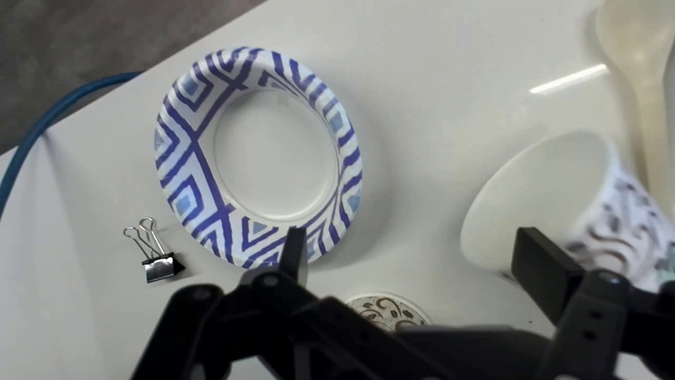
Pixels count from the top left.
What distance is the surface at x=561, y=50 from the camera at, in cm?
It's 21.4 cm away.
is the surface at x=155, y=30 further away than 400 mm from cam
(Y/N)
Y
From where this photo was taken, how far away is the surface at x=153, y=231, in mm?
Somewhere near 338 mm.
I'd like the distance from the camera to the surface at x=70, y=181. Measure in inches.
Somewhere near 13.8 in.
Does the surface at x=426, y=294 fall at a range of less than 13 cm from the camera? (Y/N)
N
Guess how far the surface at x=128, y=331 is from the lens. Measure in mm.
Roughly 387 mm.
